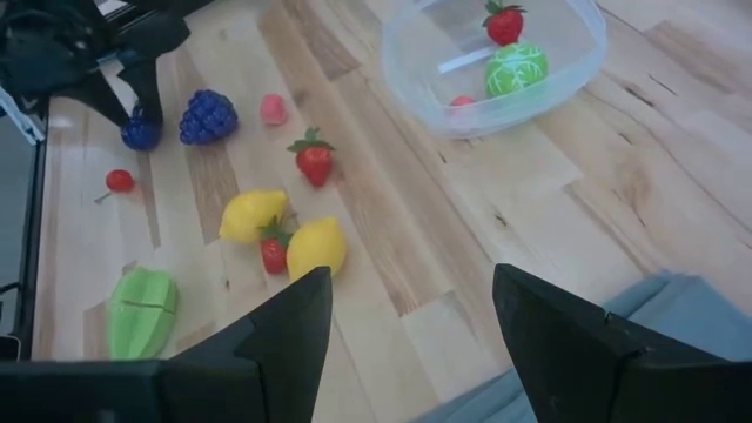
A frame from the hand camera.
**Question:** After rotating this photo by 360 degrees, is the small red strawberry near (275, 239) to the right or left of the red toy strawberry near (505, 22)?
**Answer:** left

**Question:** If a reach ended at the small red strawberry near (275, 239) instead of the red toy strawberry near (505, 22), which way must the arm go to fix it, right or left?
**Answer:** right

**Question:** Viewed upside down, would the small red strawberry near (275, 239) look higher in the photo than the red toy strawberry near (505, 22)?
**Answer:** yes

